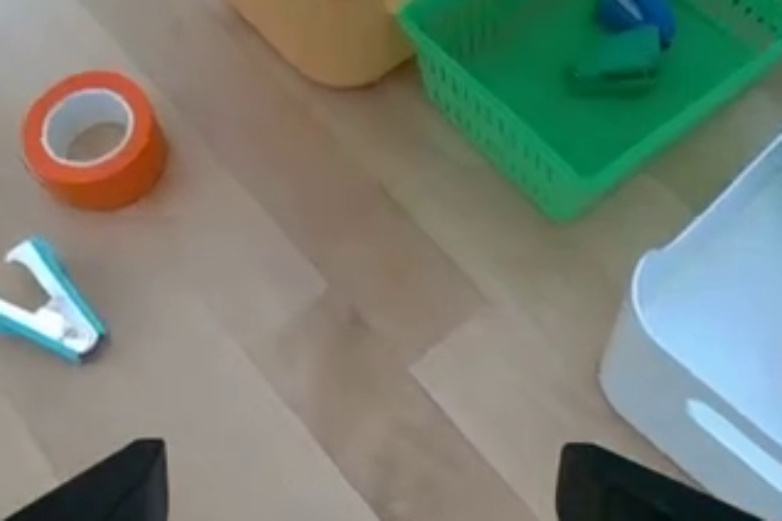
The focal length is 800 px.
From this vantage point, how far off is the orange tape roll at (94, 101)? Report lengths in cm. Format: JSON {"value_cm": 37.4}
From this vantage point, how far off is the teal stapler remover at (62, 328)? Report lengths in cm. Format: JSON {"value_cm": 34.0}
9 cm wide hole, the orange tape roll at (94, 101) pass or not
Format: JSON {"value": true}
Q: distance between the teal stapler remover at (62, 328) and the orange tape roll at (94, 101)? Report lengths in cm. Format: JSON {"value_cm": 11.2}
